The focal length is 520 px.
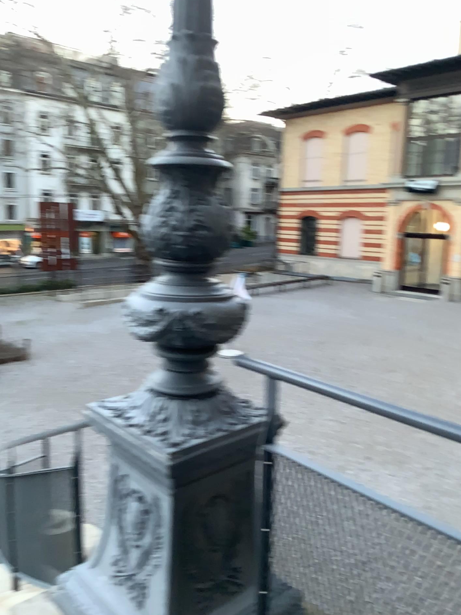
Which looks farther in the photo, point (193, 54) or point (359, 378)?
point (193, 54)

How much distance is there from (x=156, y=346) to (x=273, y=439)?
433 millimetres

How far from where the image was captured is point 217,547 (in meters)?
1.63

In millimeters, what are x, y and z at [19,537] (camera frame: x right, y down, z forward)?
(-1146, 1246, 2808)

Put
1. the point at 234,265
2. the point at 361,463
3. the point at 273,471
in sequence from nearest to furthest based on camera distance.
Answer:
the point at 361,463
the point at 273,471
the point at 234,265

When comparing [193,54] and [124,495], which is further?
[124,495]

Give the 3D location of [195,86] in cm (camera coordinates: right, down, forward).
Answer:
(-10, -62, 145)

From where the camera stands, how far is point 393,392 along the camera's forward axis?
1173 millimetres

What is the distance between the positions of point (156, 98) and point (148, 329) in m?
0.65

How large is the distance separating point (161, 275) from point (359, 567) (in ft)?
3.03

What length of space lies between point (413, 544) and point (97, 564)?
1.12 m

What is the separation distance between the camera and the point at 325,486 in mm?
1272

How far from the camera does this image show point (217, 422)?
154 centimetres

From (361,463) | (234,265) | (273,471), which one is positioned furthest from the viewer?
(234,265)

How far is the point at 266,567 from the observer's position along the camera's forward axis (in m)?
1.47

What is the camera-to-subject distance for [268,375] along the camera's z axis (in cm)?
141

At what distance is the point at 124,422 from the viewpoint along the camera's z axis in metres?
1.56

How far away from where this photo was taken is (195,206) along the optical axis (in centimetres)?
148

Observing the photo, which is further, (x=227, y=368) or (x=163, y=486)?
(x=227, y=368)

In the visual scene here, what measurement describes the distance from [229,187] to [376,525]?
964 mm

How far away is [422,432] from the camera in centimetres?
110

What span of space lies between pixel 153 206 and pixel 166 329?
1.16ft

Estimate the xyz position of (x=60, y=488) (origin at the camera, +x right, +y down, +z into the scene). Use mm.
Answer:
(-867, 923, 2643)
